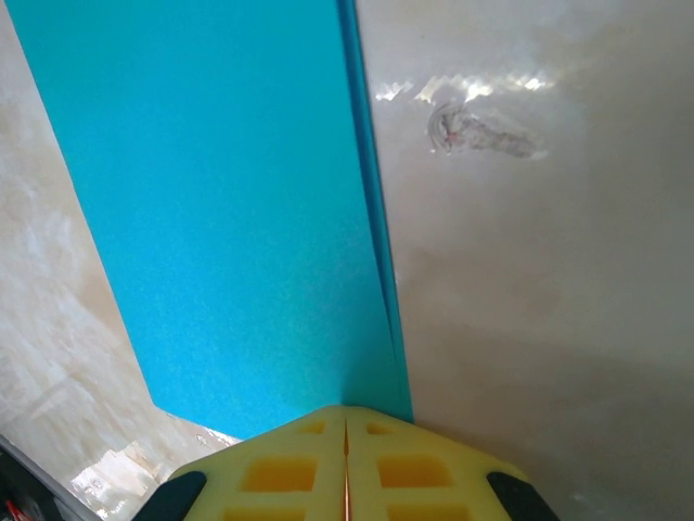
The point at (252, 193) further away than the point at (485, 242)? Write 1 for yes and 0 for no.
1

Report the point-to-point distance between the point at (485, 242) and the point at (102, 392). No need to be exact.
Roughly 171 millimetres

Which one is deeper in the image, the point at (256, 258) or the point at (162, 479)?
The point at (162, 479)

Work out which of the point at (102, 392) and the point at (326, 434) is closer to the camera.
The point at (326, 434)

